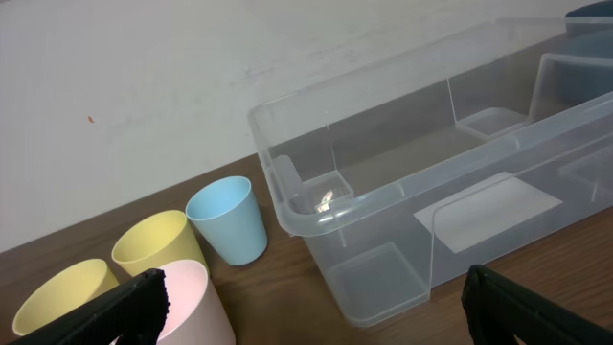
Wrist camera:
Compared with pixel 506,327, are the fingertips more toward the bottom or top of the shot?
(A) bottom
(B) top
(B) top
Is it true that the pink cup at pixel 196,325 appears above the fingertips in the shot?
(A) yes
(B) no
(B) no
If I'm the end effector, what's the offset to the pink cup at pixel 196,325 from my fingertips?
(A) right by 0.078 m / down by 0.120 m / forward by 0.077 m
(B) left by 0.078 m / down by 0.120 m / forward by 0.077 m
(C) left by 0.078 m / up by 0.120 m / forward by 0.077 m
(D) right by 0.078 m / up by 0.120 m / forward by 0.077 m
(B) left by 0.078 m / down by 0.120 m / forward by 0.077 m
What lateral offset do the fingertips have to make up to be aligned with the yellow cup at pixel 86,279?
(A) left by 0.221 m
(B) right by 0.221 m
(A) left by 0.221 m
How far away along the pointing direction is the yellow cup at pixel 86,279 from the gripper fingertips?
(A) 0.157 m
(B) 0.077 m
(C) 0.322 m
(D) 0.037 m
(A) 0.157 m
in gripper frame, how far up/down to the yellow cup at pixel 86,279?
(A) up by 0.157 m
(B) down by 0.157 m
(B) down by 0.157 m
